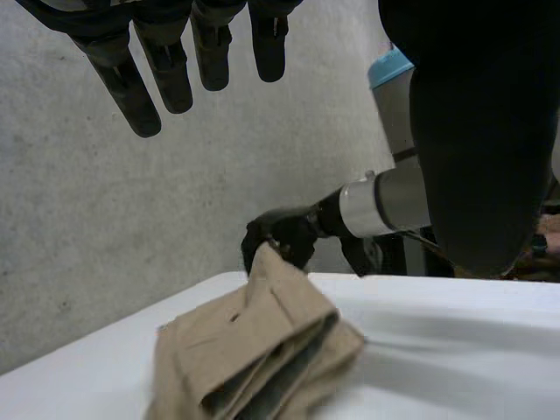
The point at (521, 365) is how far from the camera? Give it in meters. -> Roughly 0.382 m.
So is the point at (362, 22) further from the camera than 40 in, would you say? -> Yes
